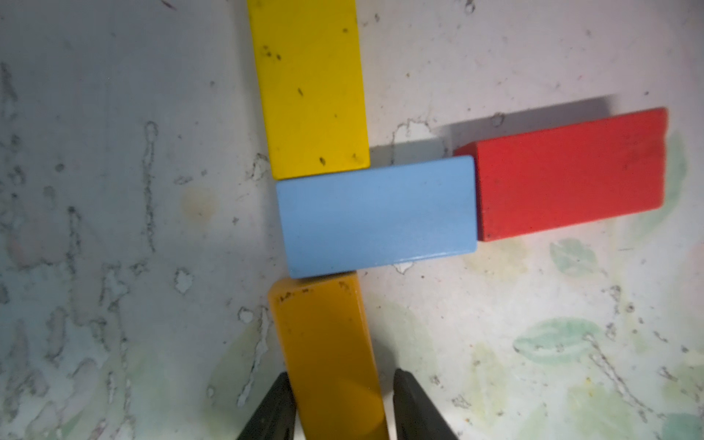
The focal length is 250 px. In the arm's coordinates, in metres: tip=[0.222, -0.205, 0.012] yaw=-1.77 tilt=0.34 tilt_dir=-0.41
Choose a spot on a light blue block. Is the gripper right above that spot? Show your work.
Light blue block: pixel (363, 219)
Where the gripper would land: (346, 369)
Gap right in the picture ~ 0.005 m
Gap up in the picture ~ 0.055 m
Picture right, in the arm's axes = (cos(yaw), sin(yaw)) = (cos(-1.77), sin(-1.77)) = (-0.198, -0.980)
Picture up, in the arm's axes = (-sin(yaw), cos(yaw)) = (0.980, -0.198)
Move = gap right * picture right + gap up * picture up = 0.005 * (-0.198, -0.980) + 0.055 * (0.980, -0.198) = (0.053, -0.016) m
Target = tip + move = (0.222, -0.205) + (0.053, -0.016) = (0.275, -0.221) m
Length of the move = sqrt(0.053**2 + (-0.016)**2) = 0.055 m
Lined up (within 0.02 m)? 0.055 >= 0.02, so no
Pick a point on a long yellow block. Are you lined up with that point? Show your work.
Long yellow block: pixel (304, 32)
Where the gripper would land: (346, 369)
Gap right in the picture ~ -0.012 m
Gap up in the picture ~ 0.103 m
Picture right, in the arm's axes = (cos(yaw), sin(yaw)) = (cos(-1.77), sin(-1.77)) = (-0.198, -0.980)
Picture up, in the arm's axes = (-sin(yaw), cos(yaw)) = (0.980, -0.198)
Move = gap right * picture right + gap up * picture up = -0.012 * (-0.198, -0.980) + 0.103 * (0.980, -0.198) = (0.103, -0.009) m
Target = tip + move = (0.222, -0.205) + (0.103, -0.009) = (0.325, -0.214) m
Length of the move = sqrt(0.103**2 + (-0.009)**2) = 0.103 m
Lined up (within 0.02 m)? 0.103 >= 0.02, so no
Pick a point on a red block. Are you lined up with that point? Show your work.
Red block: pixel (578, 173)
Where the gripper would land: (346, 369)
Gap right in the picture ~ 0.071 m
Gap up in the picture ~ 0.068 m
Picture right, in the arm's axes = (cos(yaw), sin(yaw)) = (cos(-1.77), sin(-1.77)) = (-0.198, -0.980)
Picture up, in the arm's axes = (-sin(yaw), cos(yaw)) = (0.980, -0.198)
Move = gap right * picture right + gap up * picture up = 0.071 * (-0.198, -0.980) + 0.068 * (0.980, -0.198) = (0.053, -0.083) m
Target = tip + move = (0.222, -0.205) + (0.053, -0.083) = (0.275, -0.288) m
Length of the move = sqrt(0.053**2 + (-0.083)**2) = 0.098 m
Lined up (within 0.02 m)? 0.098 >= 0.02, so no
